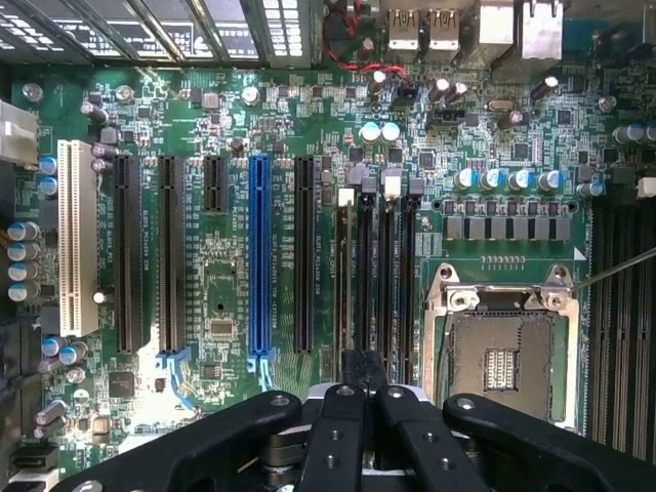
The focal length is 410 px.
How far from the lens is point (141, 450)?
8.3 cm

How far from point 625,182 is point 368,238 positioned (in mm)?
124

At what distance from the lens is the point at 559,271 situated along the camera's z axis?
0.194 metres

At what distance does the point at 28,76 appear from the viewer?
182 mm

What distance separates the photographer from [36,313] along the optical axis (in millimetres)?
184

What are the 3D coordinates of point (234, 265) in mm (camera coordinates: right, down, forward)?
(-43, 7, 189)

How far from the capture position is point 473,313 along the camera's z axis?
19.1 cm

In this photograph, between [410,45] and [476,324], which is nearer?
[410,45]

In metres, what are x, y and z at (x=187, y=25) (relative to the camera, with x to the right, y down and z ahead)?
(-0.062, -0.100, 0.177)

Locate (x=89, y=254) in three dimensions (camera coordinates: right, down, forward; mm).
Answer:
(-106, 2, 180)

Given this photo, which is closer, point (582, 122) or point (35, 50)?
point (35, 50)

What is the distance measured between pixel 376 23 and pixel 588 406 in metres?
0.209

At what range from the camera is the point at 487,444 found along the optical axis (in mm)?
98

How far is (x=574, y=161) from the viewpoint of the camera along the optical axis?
7.55 inches

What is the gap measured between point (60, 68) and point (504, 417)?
0.223 m

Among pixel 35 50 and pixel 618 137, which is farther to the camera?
pixel 618 137

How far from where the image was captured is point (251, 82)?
0.610ft

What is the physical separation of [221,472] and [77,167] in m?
0.144

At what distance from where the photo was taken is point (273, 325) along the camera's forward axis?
0.623ft

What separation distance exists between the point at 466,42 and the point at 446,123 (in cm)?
3.4

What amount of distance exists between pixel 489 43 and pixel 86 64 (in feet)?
0.578
